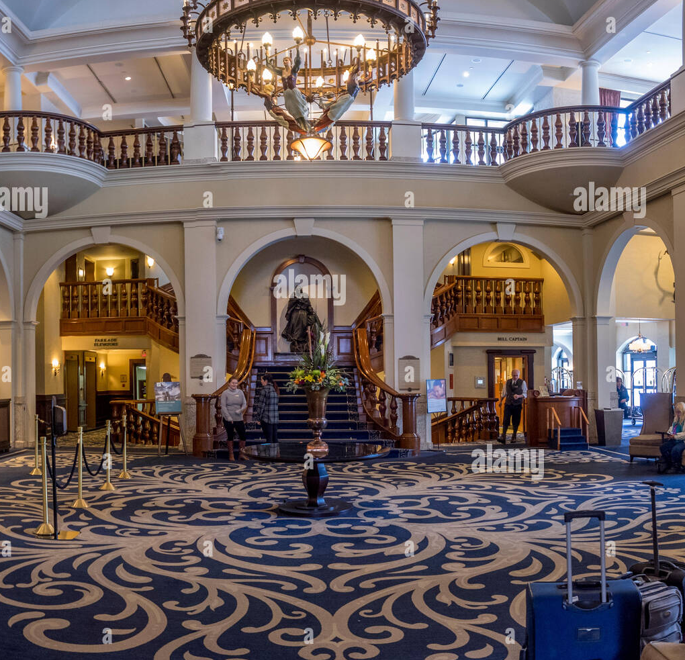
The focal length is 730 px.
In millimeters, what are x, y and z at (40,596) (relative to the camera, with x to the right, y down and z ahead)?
(-1980, 1748, 4730)

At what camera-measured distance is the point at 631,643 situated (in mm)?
3215

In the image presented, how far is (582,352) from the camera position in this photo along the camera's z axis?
14.0 meters

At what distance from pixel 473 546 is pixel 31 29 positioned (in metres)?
12.0

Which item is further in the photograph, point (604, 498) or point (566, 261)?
point (566, 261)

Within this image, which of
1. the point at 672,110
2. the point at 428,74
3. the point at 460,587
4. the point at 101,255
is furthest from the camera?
the point at 101,255

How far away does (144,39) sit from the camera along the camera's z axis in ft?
42.3

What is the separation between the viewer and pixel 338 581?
513cm

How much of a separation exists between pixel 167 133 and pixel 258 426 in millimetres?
6387

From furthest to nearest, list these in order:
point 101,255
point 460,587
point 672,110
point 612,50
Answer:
point 101,255 → point 612,50 → point 672,110 → point 460,587

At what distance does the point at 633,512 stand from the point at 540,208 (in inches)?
300

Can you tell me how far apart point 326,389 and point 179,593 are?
365 cm

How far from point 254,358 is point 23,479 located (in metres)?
5.83

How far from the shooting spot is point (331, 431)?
1270cm

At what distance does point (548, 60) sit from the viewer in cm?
1369

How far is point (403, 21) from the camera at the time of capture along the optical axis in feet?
22.3

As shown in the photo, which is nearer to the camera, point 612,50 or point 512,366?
point 612,50

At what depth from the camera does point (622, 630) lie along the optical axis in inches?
126

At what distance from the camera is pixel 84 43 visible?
1304 cm

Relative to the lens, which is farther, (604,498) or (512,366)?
(512,366)

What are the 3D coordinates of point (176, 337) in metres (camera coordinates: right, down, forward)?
(-3.37, 0.15, 14.66)

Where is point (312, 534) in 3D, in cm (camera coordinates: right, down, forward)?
(-27, 182, 652)

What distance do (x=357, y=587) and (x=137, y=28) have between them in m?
11.3
